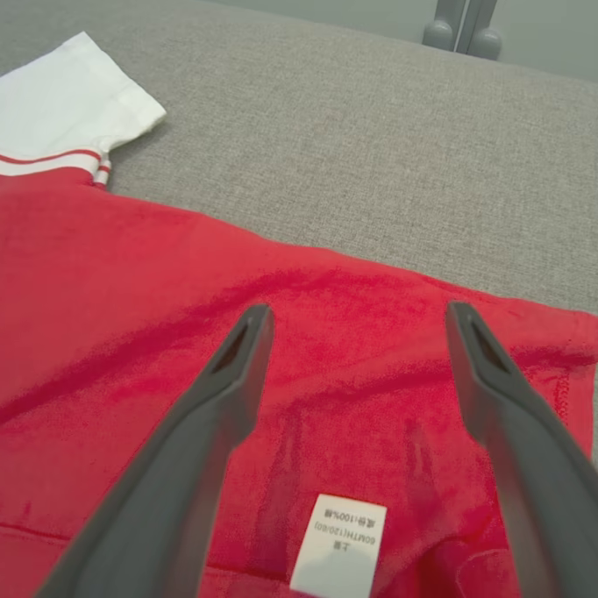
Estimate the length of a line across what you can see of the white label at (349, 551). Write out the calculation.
Real size ≈ 2.5 cm
Opposite edges: (303, 541), (377, 557)
Size in the image = √((377 − 303)² + (557 − 541)²) = 76 px
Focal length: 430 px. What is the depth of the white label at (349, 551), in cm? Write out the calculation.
Distance = focal length × real size ÷ size in the image = 430 × 2.5 ÷ 76 = 14.1 cm
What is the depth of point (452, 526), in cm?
15.5
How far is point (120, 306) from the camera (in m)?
0.189
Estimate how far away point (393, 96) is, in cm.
29.4
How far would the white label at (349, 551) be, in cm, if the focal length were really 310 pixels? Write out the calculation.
Distance = focal length × real size ÷ size in the image = 310 × 2.5 ÷ 76 = 10.2 cm
